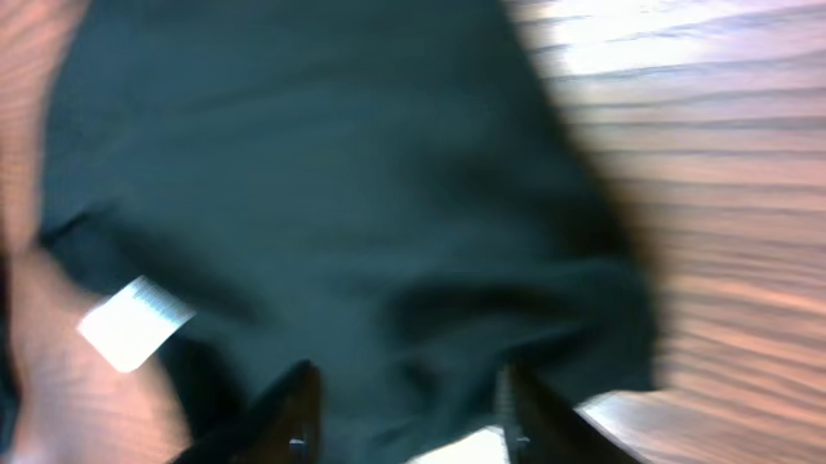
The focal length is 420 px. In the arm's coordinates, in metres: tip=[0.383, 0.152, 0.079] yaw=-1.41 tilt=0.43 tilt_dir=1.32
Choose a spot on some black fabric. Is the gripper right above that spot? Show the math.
Black fabric: pixel (314, 166)
Spot straight below the gripper: (486, 272)
Error right in the image: about -0.080 m
Error up in the image: about 0.036 m
Image right, in the arm's axes = (cos(yaw), sin(yaw)) = (cos(-1.41), sin(-1.41)) = (0.160, -0.987)
Image up, in the arm's axes = (-sin(yaw), cos(yaw)) = (0.987, 0.160)
Move = error right * image right + error up * image up = -0.080 * (0.160, -0.987) + 0.036 * (0.987, 0.160) = (0.023, 0.085) m
Goal = tip + move = (0.383, 0.152) + (0.023, 0.085) = (0.406, 0.237) m
Length of the move = sqrt(0.023^2 + 0.085^2) = 0.088 m
Lined up (within 0.02 m)? 0.088 >= 0.02, so no
